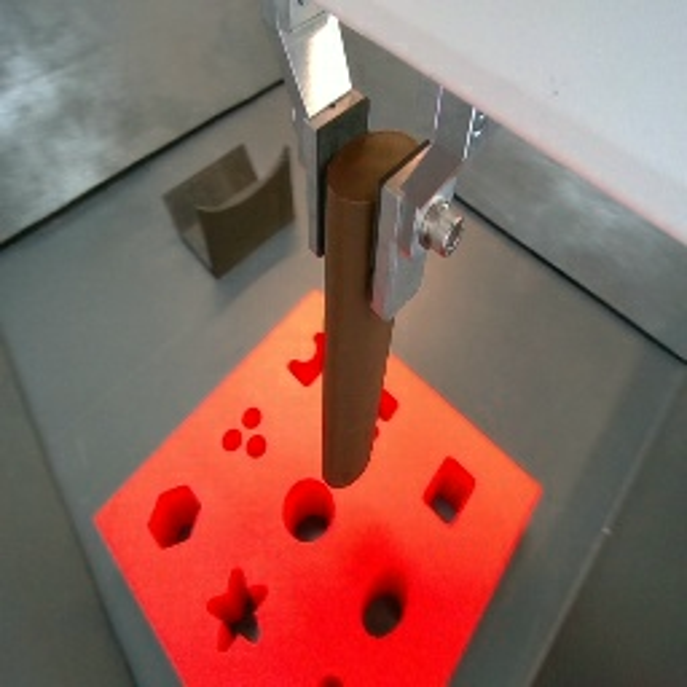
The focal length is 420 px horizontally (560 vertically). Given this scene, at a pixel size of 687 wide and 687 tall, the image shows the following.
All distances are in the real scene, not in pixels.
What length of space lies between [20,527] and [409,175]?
354 millimetres

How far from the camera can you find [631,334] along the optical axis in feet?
1.40

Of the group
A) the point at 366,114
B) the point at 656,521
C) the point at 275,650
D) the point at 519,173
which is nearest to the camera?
the point at 366,114

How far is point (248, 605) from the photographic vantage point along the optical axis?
0.30 meters

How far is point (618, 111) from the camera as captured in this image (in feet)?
0.20

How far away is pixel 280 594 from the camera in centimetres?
27.1

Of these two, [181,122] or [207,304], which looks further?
[181,122]

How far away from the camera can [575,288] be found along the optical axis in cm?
45.9

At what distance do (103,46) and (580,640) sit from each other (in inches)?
28.74

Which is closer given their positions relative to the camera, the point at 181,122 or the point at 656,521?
the point at 656,521

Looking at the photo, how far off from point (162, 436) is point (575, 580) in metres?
0.36

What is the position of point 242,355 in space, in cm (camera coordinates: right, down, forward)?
(-9.5, 0.7, 43.0)

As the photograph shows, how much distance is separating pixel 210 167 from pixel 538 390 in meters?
0.43

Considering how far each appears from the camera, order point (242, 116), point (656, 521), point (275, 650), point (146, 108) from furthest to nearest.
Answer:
point (242, 116) → point (146, 108) → point (656, 521) → point (275, 650)

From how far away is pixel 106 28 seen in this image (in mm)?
579

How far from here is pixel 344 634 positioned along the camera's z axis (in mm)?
259

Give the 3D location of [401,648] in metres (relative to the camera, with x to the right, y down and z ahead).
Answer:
(0.040, 0.138, 0.254)

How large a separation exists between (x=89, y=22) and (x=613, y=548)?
0.75m

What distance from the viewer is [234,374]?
14.03 inches

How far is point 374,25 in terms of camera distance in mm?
85

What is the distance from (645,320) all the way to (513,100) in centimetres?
45.4

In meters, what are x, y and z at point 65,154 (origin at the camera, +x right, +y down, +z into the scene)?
(-0.356, -0.191, 0.550)

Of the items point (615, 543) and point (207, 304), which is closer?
point (615, 543)
